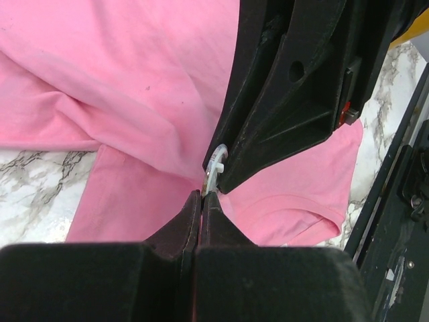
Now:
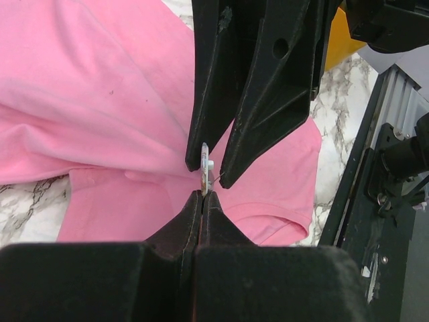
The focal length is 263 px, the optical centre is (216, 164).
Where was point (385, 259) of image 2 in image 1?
[411, 263]
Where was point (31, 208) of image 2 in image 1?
[60, 183]
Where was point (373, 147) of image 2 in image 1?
[411, 145]
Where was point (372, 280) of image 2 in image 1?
[396, 283]
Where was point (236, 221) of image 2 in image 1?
[270, 212]
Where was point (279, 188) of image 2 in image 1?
[314, 182]
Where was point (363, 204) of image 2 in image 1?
[395, 205]
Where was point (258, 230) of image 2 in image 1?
[290, 224]
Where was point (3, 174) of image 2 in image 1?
[31, 143]
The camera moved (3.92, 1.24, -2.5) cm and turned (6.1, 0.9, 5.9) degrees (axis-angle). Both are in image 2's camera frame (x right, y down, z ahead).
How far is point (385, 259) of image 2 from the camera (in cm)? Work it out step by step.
Same point in image 1: (411, 263)
Lens distortion: small
With the camera's turn undone = (411, 263) rotated by (-6.1, -0.9, -5.9) degrees = (424, 273)
Shift in x = 424 - 385 = 39 px
Pixels from centre = 424 - 216 = 208 px
Depth = (focal length * move right - pixels from centre * move ahead) / shift = (263 * 3.92 - 208 * (-2.5)) / 39 = (1030.96 - (-520)) / 39 = 1550.96 / 39 = 39.8 cm
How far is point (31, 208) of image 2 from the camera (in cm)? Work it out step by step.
Same point in image 1: (60, 183)
Lens distortion: small
With the camera's turn undone = (60, 183) rotated by (-6.1, -0.9, -5.9) degrees = (56, 228)
Shift in x = 56 - 31 = 25 px
Pixels from centre = 56 - 216 = -160 px
Depth = (focal length * move right - pixels from centre * move ahead) / shift = (263 * 3.92 - (-160) * (-2.5)) / 25 = (1030.96 - 400) / 25 = 630.96 / 25 = 25.2 cm
